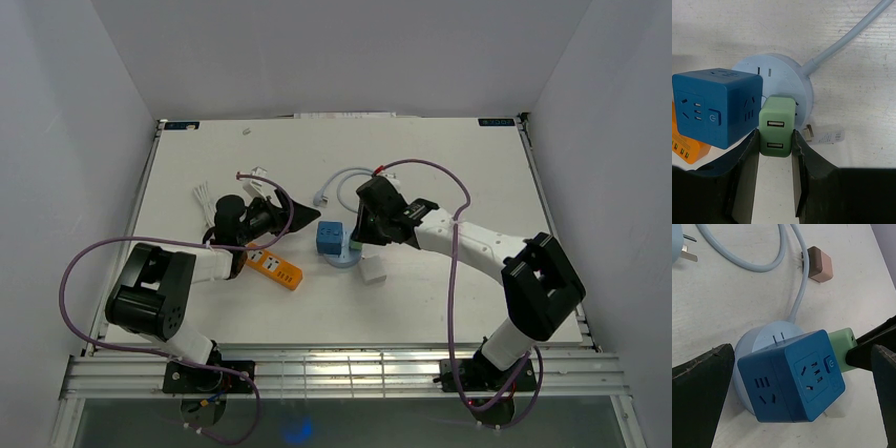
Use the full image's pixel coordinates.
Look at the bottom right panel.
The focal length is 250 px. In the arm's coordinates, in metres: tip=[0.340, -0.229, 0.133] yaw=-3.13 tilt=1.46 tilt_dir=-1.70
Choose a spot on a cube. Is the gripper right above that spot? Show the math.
Cube: at (792, 384)
Going straight down, the gripper lands at: (700, 382)
Gap right in the image ~ 0.027 m
Gap up in the image ~ -0.009 m
Image right, in the arm's axes = (cos(yaw), sin(yaw)) = (cos(-3.13), sin(-3.13)) = (-1.000, -0.012)
Image up, in the arm's axes = (-sin(yaw), cos(yaw)) = (0.012, -1.000)
Move = gap right * image right + gap up * image up = 0.027 * (-1.000, -0.012) + (-0.009) * (0.012, -1.000) = (-0.027, 0.009) m
New position = tip + move = (0.340, -0.229) + (-0.027, 0.009) = (0.313, -0.220) m
Distance to move = sqrt((-0.027)**2 + 0.009**2) = 0.028 m
Lined up (within 0.02 m)? 0.028 >= 0.02, so no
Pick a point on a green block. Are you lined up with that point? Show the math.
Green block: at (842, 348)
Going straight down, the gripper lands at: (700, 382)
Gap right in the image ~ 0.095 m
Gap up in the image ~ 0.041 m
Image right, in the arm's axes = (cos(yaw), sin(yaw)) = (cos(-3.13), sin(-3.13)) = (-1.000, -0.012)
Image up, in the arm's axes = (-sin(yaw), cos(yaw)) = (0.012, -1.000)
Move = gap right * image right + gap up * image up = 0.095 * (-1.000, -0.012) + 0.041 * (0.012, -1.000) = (-0.095, -0.042) m
New position = tip + move = (0.340, -0.229) + (-0.095, -0.042) = (0.245, -0.271) m
Distance to move = sqrt((-0.095)**2 + (-0.042)**2) = 0.104 m
Lined up (within 0.02 m)? 0.104 >= 0.02, so no
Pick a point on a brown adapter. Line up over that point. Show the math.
Brown adapter: at (820, 264)
Going straight down, the gripper lands at: (700, 382)
Gap right in the image ~ 0.120 m
Gap up in the image ~ 0.195 m
Image right, in the arm's axes = (cos(yaw), sin(yaw)) = (cos(-3.13), sin(-3.13)) = (-1.000, -0.012)
Image up, in the arm's axes = (-sin(yaw), cos(yaw)) = (0.012, -1.000)
Move = gap right * image right + gap up * image up = 0.120 * (-1.000, -0.012) + 0.195 * (0.012, -1.000) = (-0.118, -0.196) m
New position = tip + move = (0.340, -0.229) + (-0.118, -0.196) = (0.222, -0.425) m
Distance to move = sqrt((-0.118)**2 + (-0.196)**2) = 0.229 m
Lined up before the move (within 0.02 m)? 0.229 >= 0.02, so no
